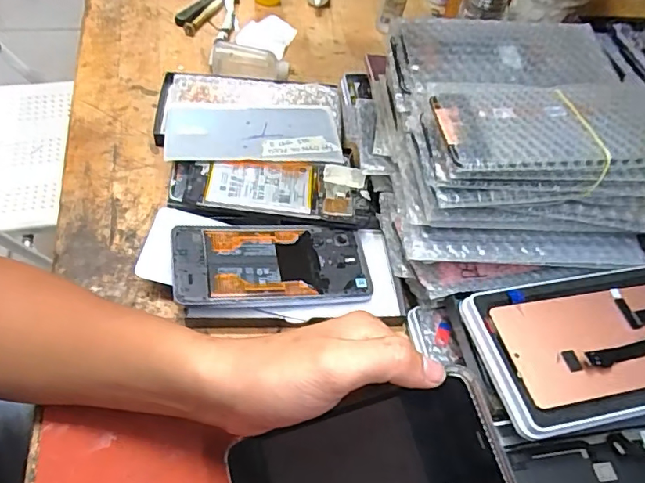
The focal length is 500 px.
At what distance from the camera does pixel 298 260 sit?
1.385 ft

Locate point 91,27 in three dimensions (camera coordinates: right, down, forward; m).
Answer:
(-0.274, -0.251, 0.599)

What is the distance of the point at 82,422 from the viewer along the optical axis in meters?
0.320

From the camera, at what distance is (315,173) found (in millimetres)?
479

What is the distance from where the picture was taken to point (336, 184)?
473 mm

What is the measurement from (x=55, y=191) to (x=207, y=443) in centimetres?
63.8

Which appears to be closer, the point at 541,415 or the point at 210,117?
the point at 541,415

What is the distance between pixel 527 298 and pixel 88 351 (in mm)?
292

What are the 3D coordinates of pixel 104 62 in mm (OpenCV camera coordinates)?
(-243, -198, 561)

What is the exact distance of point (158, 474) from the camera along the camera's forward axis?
0.307 m

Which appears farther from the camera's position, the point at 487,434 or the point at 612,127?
the point at 612,127

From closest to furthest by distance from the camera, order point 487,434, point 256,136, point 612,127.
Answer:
point 487,434 → point 612,127 → point 256,136

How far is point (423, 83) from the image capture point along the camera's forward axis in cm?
39.0

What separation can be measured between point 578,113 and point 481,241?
0.106m

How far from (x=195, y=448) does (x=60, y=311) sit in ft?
0.408

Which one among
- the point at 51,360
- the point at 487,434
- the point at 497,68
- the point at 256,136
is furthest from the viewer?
the point at 256,136

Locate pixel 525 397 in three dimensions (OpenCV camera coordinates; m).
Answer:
(0.125, 0.097, 0.313)

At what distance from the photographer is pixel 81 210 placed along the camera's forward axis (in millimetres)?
434

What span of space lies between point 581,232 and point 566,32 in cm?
17.2

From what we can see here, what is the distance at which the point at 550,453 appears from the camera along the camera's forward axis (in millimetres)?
329

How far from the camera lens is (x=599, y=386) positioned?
32.6 centimetres

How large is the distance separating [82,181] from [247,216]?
0.161 m
